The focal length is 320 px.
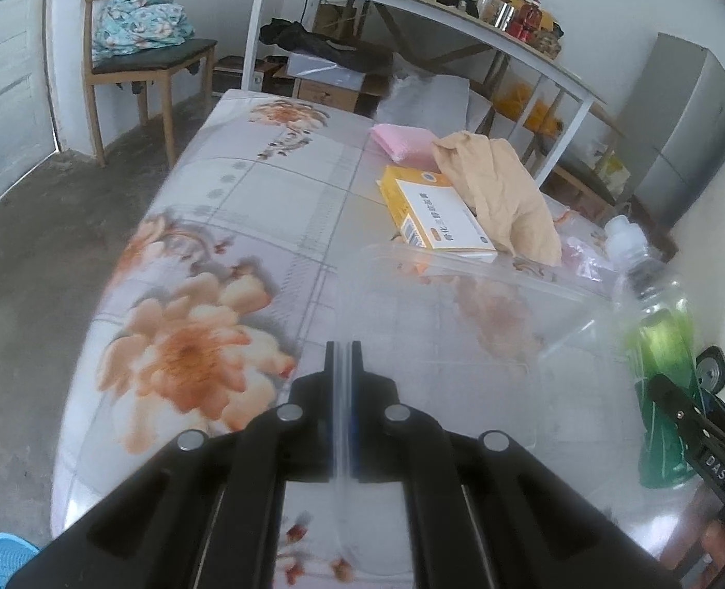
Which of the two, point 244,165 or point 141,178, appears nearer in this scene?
point 244,165

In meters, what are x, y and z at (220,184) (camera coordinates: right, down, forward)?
(-0.125, -0.096, 0.248)

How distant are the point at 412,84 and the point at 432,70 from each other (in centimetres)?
50.3

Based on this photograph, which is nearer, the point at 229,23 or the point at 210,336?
the point at 210,336

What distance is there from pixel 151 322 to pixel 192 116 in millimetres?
1485

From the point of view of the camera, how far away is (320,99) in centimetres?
103.1

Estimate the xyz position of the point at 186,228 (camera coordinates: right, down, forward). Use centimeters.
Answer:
(-13.4, -4.9, 21.2)

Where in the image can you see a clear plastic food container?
(472, 328)

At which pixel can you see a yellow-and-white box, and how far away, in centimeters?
[439, 216], 25.9 centimeters

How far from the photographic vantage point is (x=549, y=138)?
109.5cm

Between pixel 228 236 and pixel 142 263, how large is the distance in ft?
0.231

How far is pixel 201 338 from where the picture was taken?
16.7 centimetres

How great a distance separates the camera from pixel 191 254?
0.650 feet

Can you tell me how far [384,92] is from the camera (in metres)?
1.080

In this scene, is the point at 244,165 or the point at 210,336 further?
the point at 244,165

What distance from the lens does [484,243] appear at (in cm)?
25.7

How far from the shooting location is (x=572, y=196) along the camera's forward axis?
1.327 metres

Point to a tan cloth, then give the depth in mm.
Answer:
[498,188], 270 mm

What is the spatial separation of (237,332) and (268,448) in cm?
12.4

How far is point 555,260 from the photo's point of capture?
313 millimetres
